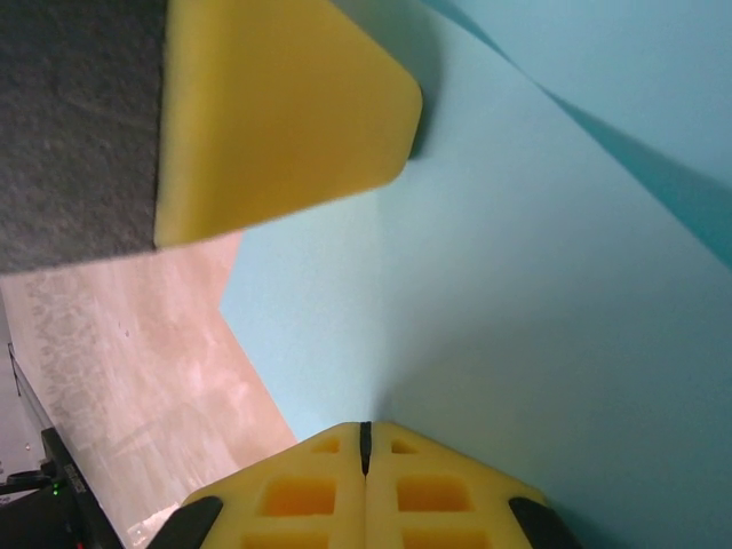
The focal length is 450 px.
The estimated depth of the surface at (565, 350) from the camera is 0.063 m.
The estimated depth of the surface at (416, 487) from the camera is 0.070 m.
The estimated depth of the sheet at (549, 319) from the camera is 0.064 m.
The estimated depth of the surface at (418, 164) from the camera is 0.075 m.
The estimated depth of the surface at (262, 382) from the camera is 0.126 m.
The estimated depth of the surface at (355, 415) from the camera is 0.100 m.
